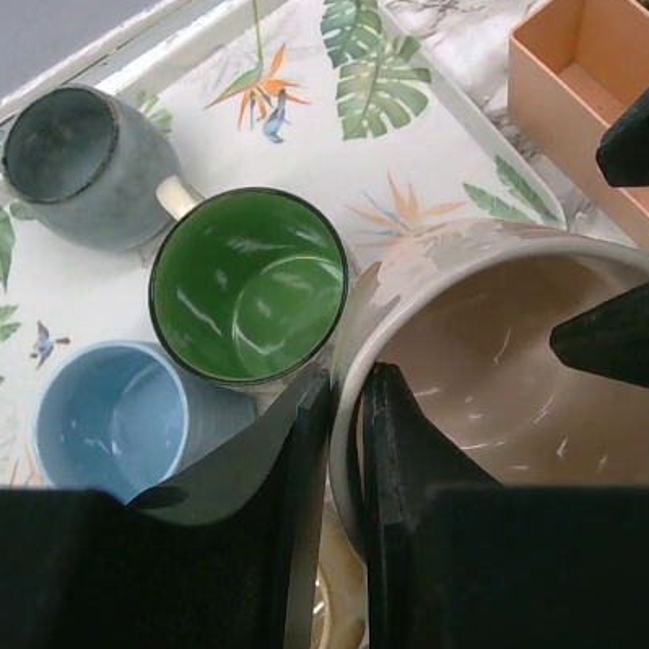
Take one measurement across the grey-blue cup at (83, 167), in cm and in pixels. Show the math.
True span ≈ 8.8 cm
Edge pixels: (35, 216), (139, 112)
Apparent span = √((139 − 35)² + (216 − 112)²) = 147 px
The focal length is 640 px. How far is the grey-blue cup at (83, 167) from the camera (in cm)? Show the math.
Distance from the camera = focal length × true span / apparent span = 640 × 8.8 / 147 = 38.3 cm
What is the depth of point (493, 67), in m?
0.45
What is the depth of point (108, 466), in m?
0.39
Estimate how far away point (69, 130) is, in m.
0.40
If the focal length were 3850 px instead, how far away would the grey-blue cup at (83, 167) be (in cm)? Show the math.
Distance from the camera = focal length × true span / apparent span = 3850 × 8.8 / 147 = 230.5 cm
